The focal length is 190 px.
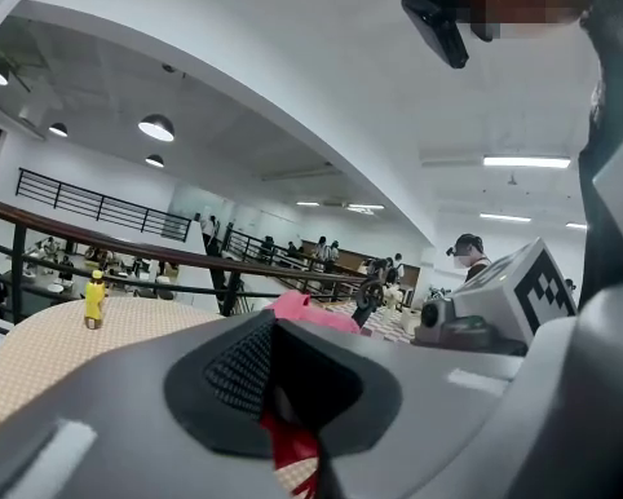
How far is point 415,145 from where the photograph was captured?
3640mm

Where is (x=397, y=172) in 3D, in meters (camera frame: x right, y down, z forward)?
(1.563, -1.312, 3.245)

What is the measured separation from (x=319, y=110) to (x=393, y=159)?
1988 mm

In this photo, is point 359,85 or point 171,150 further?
point 171,150

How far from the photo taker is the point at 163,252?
968mm

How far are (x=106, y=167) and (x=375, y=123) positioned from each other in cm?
727.5

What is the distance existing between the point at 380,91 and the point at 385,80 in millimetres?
209

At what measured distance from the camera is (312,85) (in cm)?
152.3

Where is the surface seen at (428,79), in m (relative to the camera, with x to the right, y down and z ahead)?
(1.786, -2.282, 2.010)

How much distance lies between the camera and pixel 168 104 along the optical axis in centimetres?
311.4

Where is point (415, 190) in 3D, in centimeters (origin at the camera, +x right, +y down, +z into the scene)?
(241.4, -126.8, 419.9)

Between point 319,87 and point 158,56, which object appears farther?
point 319,87

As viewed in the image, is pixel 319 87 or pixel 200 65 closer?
pixel 200 65

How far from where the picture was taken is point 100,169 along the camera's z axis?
3.475 meters

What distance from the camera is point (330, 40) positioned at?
1.572 metres

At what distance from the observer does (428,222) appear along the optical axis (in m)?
5.323

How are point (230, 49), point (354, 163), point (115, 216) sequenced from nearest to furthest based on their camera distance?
point (230, 49)
point (354, 163)
point (115, 216)

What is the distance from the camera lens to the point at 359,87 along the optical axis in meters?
2.200

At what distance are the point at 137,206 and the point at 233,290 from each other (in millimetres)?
6105

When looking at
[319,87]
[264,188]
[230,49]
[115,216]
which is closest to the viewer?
[230,49]

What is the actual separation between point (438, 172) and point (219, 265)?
5312mm

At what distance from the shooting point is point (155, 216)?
5205mm

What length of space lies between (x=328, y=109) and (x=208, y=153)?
5659mm
